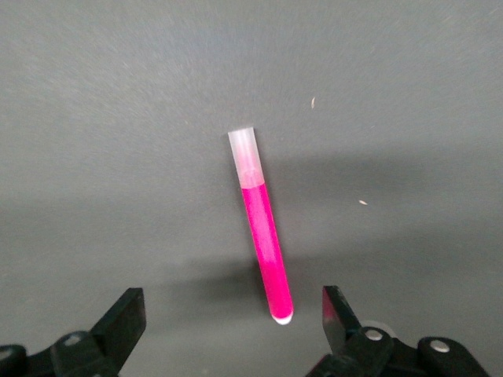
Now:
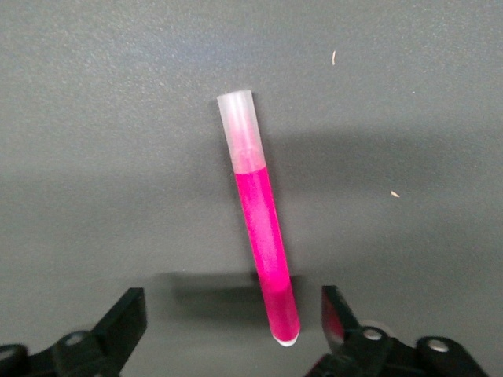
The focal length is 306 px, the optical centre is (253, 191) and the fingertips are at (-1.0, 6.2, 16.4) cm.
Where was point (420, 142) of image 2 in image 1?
[380, 163]
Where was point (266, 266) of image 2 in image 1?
[266, 259]
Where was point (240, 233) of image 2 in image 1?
[245, 234]
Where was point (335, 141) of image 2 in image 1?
[316, 163]
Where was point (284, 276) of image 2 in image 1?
[280, 267]
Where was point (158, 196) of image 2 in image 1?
[182, 207]
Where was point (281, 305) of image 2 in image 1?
[278, 290]
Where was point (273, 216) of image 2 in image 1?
[271, 220]
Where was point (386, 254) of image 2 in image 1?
[359, 249]
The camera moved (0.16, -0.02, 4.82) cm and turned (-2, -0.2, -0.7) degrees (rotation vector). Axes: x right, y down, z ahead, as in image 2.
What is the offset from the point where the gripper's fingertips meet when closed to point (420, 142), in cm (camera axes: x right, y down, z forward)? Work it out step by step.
Match in image 1: (380, 163)
Lens distortion: small
Without the rotation = (380, 163) rotated by (2, 0.2, 0.7) degrees = (382, 154)
Parallax in x = 382 - 420 = -38 px
Pixels from centre = 382 - 253 = 129 px
Depth = (focal length · move right - pixels from centre · move ahead) / parallax = (306 · 0.16 - 129 · 4.82) / (-38) = (48.96 - 621.78) / (-38) = -572.82 / (-38) = 15.1 cm
Right of the camera = (x - centre x) · depth / focal length = (420 - 253) · 15.1 / 306 = 8.2 cm
Down from the camera = (y - centre y) · depth / focal length = (142 - 191) · 15.1 / 306 = -2.4 cm
Offset = (right, down, depth) - fingertips = (8.2, -2.4, 15.1) - (-1.0, 6.2, 16.4) = (9.2, -8.6, -1.3) cm
Between the fingers? no
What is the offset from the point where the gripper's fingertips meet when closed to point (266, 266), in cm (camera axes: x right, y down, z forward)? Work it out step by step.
Match in image 1: (266, 259)
Lens distortion: small
Without the rotation = (266, 259) rotated by (2, 0.2, 0.7) degrees = (266, 248)
Parallax in y = 248 - 266 = -18 px
Pixels from centre = 248 - 191 = 57 px
Depth = (focal length · move down - pixels from centre · move ahead) / parallax = (306 · (-0.02) - 57 · 4.82) / (-18) = (-6.12 - 274.74) / (-18) = -280.86 / (-18) = 15.6 cm
Right of the camera = (x - centre x) · depth / focal length = (266 - 253) · 15.6 / 306 = 0.7 cm
Down from the camera = (y - centre y) · depth / focal length = (266 - 191) · 15.6 / 306 = 3.8 cm
Offset = (right, down, depth) - fingertips = (0.7, 3.8, 15.6) - (-1.0, 6.2, 16.4) = (1.7, -2.4, -0.8) cm
Between the fingers? no
